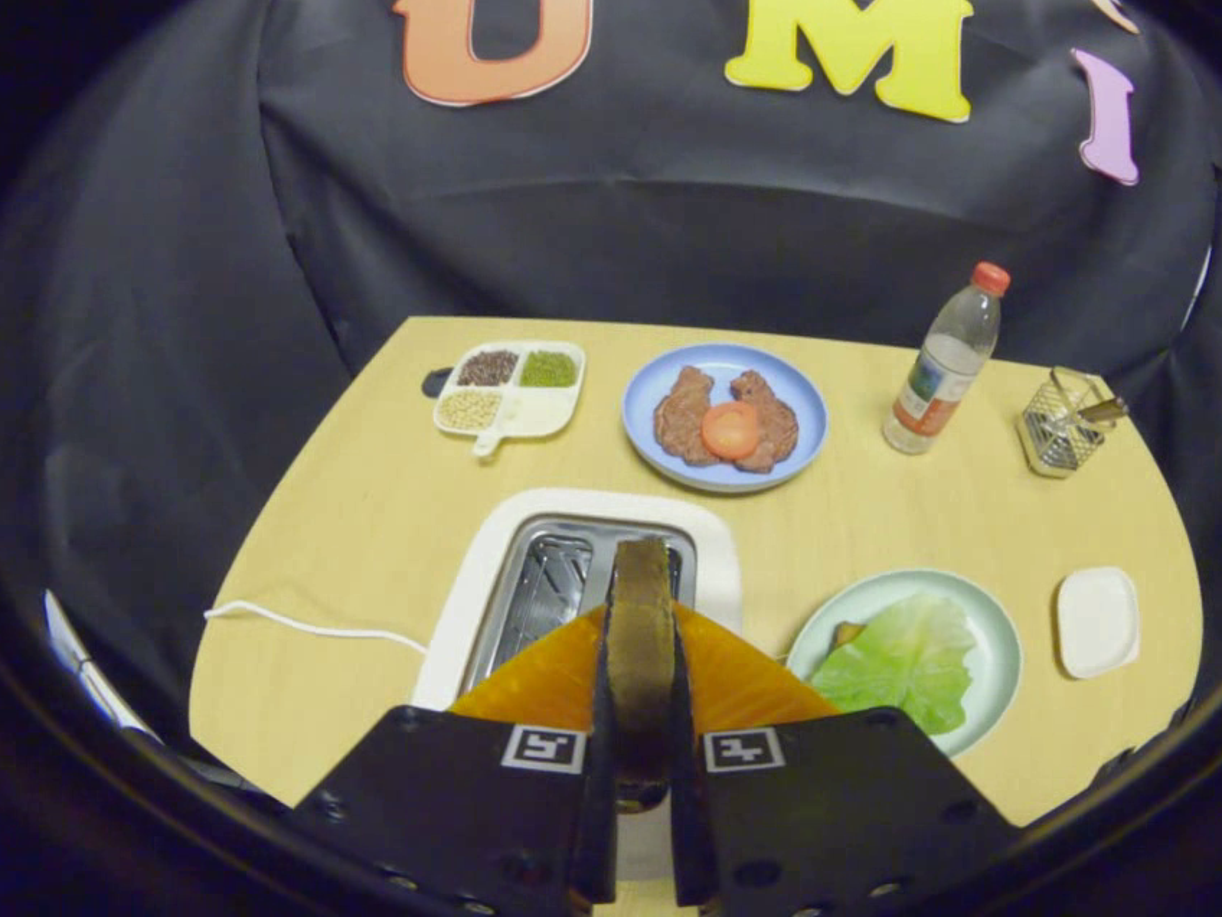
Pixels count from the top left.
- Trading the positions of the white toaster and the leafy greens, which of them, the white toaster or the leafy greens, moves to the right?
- the white toaster
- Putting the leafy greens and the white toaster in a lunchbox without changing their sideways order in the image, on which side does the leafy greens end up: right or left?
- right
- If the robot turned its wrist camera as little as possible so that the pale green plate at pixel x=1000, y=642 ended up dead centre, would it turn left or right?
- right
